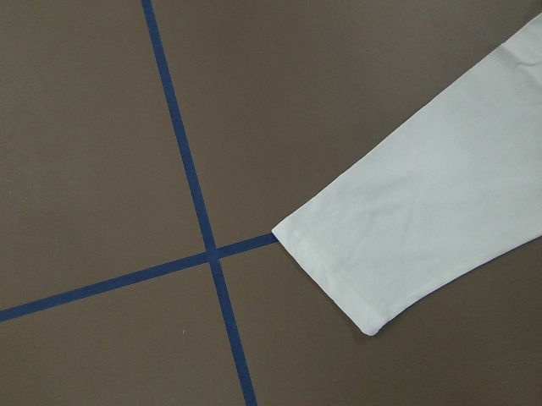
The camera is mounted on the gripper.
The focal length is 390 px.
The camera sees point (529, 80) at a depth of 387 millimeters.
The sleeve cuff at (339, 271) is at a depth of 360 millimeters.
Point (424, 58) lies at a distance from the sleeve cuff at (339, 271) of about 229 millimeters.
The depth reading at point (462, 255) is 360 millimeters.
